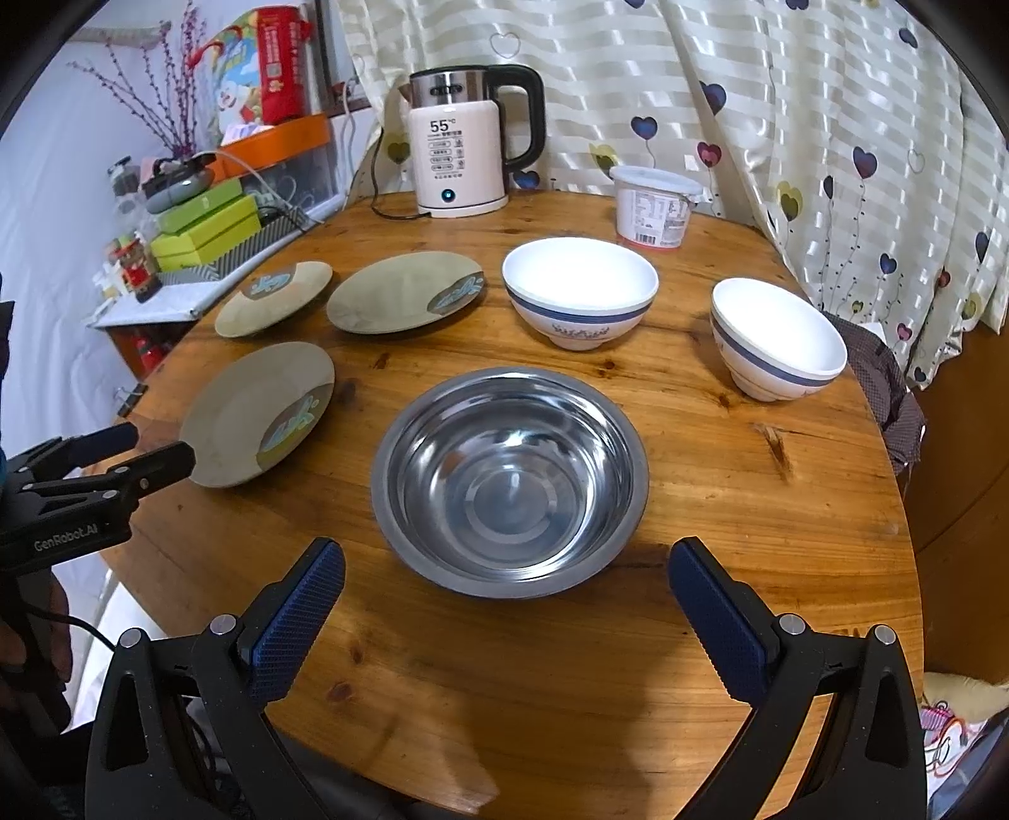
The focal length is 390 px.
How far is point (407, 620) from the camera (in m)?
0.166
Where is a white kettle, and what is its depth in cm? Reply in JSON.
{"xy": [461, 146], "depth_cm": 42.3}
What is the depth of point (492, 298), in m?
0.341
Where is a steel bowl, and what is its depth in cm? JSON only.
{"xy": [511, 480], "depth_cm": 21.1}
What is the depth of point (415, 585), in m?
0.178
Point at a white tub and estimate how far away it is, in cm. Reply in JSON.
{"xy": [656, 205], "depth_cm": 36.5}
